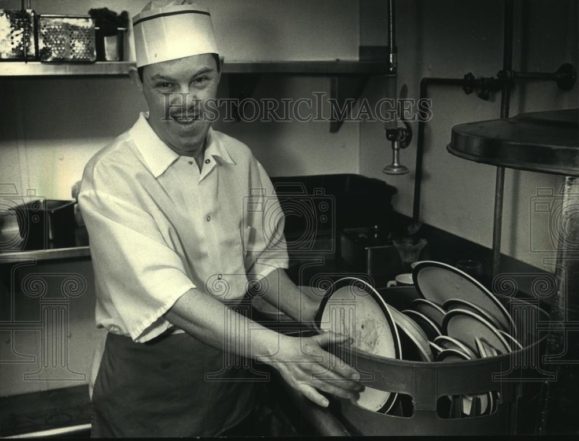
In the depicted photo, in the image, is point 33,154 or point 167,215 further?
point 33,154

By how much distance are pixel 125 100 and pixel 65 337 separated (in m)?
0.94

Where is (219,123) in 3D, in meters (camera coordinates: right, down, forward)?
(-0.26, -0.37, 2.19)

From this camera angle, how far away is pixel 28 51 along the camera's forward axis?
66.2 inches

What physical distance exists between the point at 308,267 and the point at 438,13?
2.91 feet

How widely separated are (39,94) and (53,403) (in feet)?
3.83

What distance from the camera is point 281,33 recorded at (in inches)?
83.1

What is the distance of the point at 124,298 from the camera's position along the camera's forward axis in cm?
116

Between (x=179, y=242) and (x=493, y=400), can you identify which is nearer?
(x=493, y=400)

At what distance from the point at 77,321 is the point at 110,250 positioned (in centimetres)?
125

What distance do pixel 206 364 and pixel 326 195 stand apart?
2.54 feet

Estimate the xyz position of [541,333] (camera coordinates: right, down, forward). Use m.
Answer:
(0.43, 0.19, 0.99)

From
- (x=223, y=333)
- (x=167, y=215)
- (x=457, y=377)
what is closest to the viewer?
(x=457, y=377)

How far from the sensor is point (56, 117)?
2.05 meters

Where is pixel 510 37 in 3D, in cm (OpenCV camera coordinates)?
(50, -41, 131)

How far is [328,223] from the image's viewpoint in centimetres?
199

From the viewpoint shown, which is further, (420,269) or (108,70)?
(108,70)

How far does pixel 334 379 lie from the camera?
2.93 feet

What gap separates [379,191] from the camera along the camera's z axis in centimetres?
189

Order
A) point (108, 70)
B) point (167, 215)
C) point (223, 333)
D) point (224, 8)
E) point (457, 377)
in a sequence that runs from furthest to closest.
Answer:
point (224, 8), point (108, 70), point (167, 215), point (223, 333), point (457, 377)

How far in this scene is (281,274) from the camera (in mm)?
1403

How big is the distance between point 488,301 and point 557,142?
1.40ft

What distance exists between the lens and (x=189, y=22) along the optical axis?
123 cm
